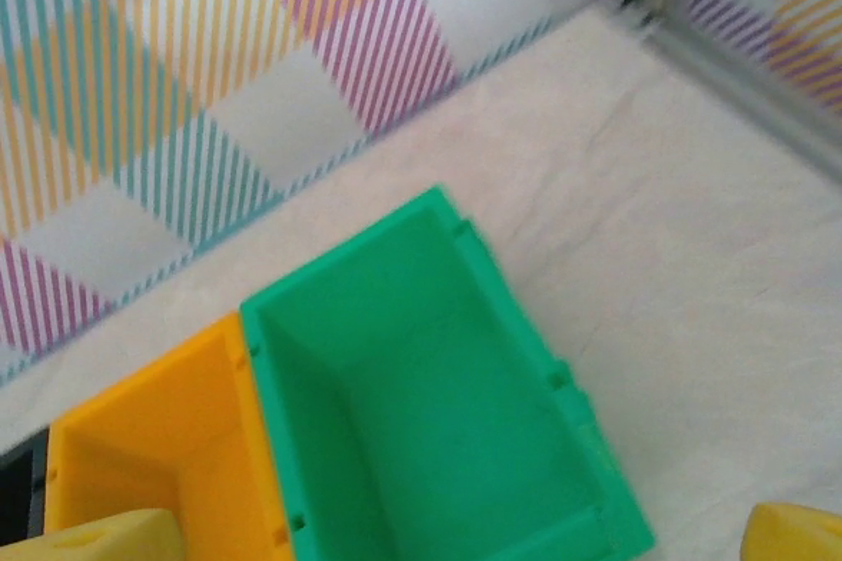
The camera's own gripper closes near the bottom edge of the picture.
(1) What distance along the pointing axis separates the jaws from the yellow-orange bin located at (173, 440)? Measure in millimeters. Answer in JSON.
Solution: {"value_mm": 196}
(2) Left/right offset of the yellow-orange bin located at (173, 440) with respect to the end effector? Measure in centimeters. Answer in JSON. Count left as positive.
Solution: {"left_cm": 16.6}
